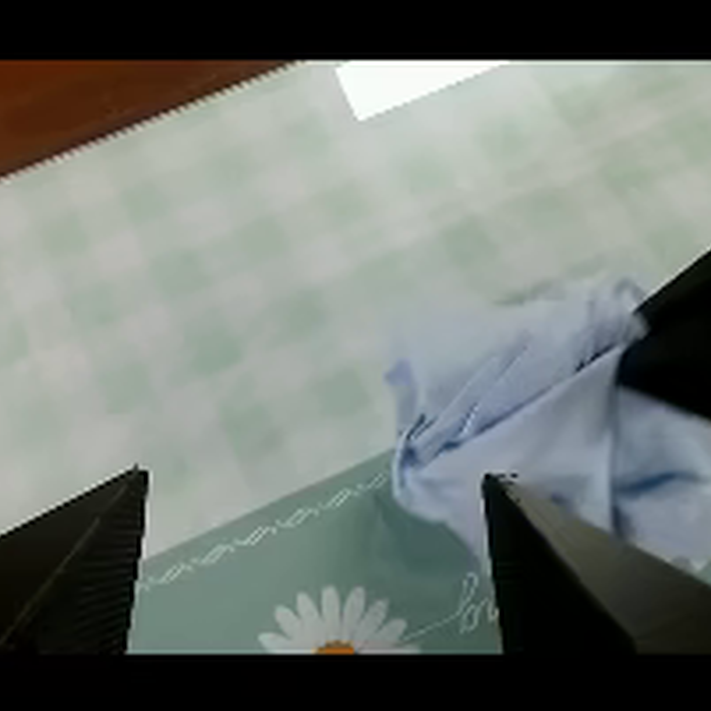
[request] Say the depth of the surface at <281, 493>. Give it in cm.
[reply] 65 centimetres
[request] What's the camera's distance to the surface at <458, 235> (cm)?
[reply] 73 centimetres
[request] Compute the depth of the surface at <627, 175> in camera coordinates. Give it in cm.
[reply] 75 centimetres
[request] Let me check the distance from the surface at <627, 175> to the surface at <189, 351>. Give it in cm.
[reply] 41 centimetres
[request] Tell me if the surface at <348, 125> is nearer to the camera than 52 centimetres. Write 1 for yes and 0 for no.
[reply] 0
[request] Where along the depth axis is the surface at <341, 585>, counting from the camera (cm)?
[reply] 62 centimetres
